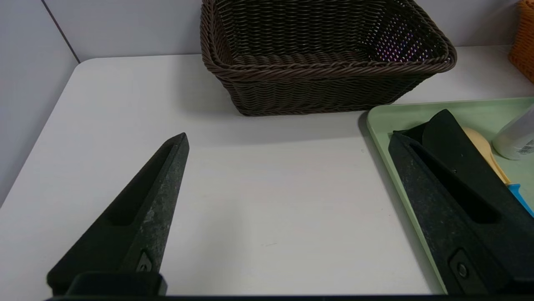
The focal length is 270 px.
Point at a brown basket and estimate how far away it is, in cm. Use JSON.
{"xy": [303, 57], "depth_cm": 44.7}
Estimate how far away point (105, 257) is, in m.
0.063
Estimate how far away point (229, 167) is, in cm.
32.2
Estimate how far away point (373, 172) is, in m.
0.322
